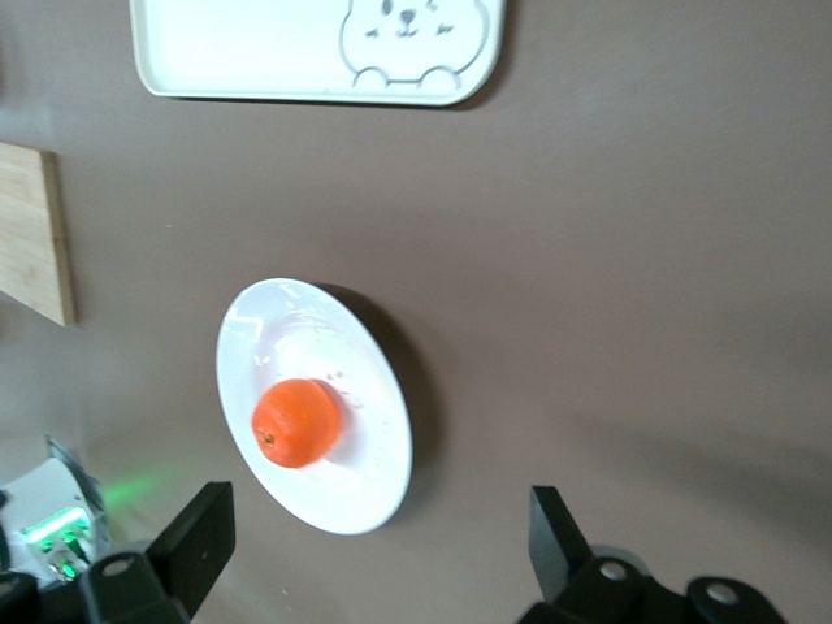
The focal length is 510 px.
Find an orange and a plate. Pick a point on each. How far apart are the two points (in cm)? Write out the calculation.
Orange: pixel (295, 423), depth: about 39.7 cm
Plate: pixel (287, 330), depth: about 44.1 cm
Offset in the image plane: about 7.4 cm
Depth offset = 44.1 - 39.7 = 4.4 cm
Total distance = sqrt(offset in the image plane^2 + depth offset^2) = sqrt(7.4^2 + 4.4^2) = 8.6 cm
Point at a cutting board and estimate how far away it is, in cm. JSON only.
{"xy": [33, 241], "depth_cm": 69.5}
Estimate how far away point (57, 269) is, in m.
0.675
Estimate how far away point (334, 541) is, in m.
0.492
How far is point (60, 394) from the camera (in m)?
0.807
